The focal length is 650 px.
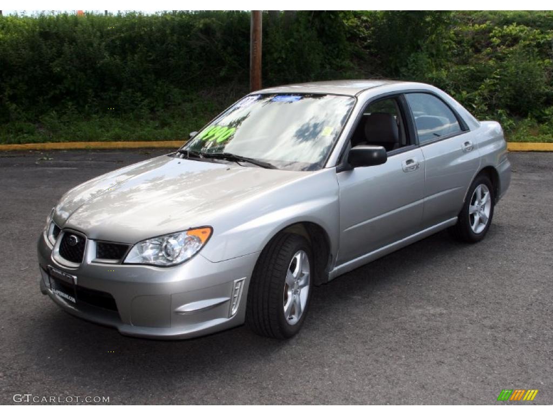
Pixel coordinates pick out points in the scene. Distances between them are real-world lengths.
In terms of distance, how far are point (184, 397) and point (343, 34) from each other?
1446 centimetres

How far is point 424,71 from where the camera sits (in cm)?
1553

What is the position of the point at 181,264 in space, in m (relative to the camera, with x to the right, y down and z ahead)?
(-0.54, 0.32, 3.65)

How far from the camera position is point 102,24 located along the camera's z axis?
17.1 m

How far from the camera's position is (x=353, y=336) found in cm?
433

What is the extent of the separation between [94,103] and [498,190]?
11.8 m

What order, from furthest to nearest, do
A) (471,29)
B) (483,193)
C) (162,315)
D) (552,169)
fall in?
(471,29) > (552,169) > (483,193) > (162,315)

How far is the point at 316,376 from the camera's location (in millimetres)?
3773

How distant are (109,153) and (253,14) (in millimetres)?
4017

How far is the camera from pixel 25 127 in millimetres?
14773

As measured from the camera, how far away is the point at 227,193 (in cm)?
415

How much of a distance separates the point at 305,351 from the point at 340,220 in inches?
38.5

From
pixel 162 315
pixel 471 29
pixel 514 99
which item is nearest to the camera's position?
pixel 162 315

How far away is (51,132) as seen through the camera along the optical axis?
1483cm

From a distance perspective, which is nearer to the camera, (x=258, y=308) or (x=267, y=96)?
(x=258, y=308)

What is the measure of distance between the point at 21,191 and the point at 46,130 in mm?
6448

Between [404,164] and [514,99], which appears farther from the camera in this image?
[514,99]

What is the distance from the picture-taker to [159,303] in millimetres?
3648

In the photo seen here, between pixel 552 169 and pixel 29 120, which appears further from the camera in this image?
pixel 29 120

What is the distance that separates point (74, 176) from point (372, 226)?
260 inches

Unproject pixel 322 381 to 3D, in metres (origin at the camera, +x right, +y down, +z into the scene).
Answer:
(0.26, 0.99, 3.71)

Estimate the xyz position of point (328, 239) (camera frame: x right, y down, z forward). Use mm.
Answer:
(361, 219, 4500)

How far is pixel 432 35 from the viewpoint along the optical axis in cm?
1609
